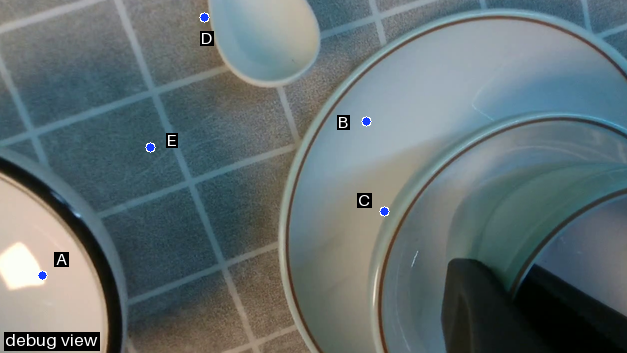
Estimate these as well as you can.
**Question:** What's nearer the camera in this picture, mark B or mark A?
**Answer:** mark A

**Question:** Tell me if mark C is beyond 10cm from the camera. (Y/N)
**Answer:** Y

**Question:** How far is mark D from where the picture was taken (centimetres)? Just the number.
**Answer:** 17.2

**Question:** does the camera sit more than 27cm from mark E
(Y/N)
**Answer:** N

